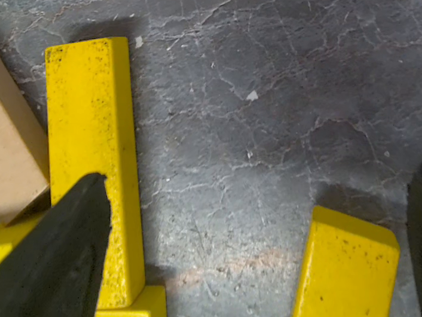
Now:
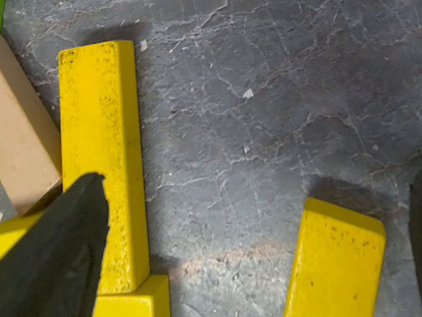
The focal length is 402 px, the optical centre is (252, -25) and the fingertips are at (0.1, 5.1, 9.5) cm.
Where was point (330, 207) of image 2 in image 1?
[338, 216]
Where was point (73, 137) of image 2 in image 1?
[62, 141]
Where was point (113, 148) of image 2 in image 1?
[106, 153]
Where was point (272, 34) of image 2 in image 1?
[279, 33]
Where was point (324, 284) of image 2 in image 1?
[334, 298]
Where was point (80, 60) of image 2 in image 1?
[69, 58]
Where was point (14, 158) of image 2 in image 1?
out of view
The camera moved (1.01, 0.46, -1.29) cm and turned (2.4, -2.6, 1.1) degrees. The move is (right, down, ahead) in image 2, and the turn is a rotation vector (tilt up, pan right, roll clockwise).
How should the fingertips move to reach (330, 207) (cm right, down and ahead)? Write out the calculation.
Same point in image 1: (338, 216)
Lens distortion: small
Without the rotation = (338, 216) rotated by (-2.4, 2.6, -1.1) degrees = (365, 240)
Shift in x = 365 - 330 = 35 px
Pixels from centre = 365 - 252 = 113 px
Depth = (focal length * move right - pixels from centre * move ahead) / shift = (402 * 1.01 - 113 * (-1.29)) / 35 = (406.02 - (-145.77)) / 35 = 551.79 / 35 = 15.8 cm
Right of the camera ≈ 3.1 cm
Down from the camera ≈ 8.5 cm
Offset = (right, down, depth) - fingertips = (3.1, 8.5, 15.8) - (0.1, 5.1, 9.5) = (3.0, 3.4, 6.3) cm
Between the fingers? no
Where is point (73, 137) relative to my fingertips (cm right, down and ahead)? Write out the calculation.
Same point in image 1: (62, 141)
Lens distortion: small
Without the rotation = (62, 141) rotated by (-2.4, 2.6, -1.1) degrees = (84, 161)
Shift in y = 161 - 137 = 24 px
Pixels from centre = 161 - (-25) = 186 px
Depth = (focal length * move down - pixels from centre * move ahead) / shift = (402 * 0.46 - 186 * (-1.29)) / 24 = (184.92 - (-239.94)) / 24 = 424.86 / 24 = 17.7 cm
Right of the camera ≈ -7.9 cm
Down from the camera ≈ 6.6 cm
Offset = (right, down, depth) - fingertips = (-7.9, 6.6, 17.7) - (0.1, 5.1, 9.5) = (-8.0, 1.5, 8.2) cm
Between the fingers? no
